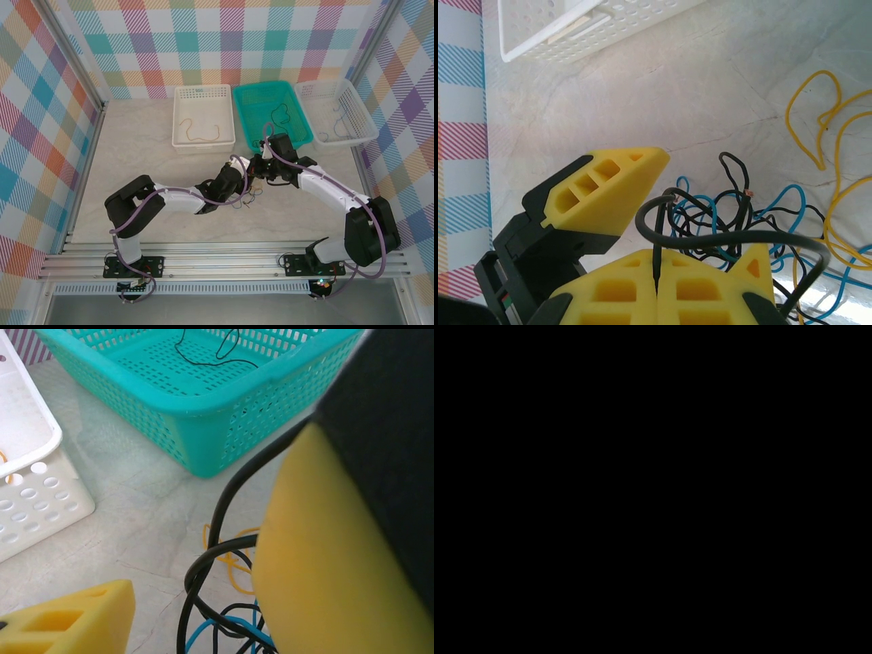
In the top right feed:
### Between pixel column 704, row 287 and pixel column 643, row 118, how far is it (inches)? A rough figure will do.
8 in

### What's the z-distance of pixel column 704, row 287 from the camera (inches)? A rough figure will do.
3 in

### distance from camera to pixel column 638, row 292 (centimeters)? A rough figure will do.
6 cm

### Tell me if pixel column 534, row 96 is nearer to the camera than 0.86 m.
yes

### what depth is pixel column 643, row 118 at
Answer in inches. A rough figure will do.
11 in

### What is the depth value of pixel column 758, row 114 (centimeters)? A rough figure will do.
19 cm

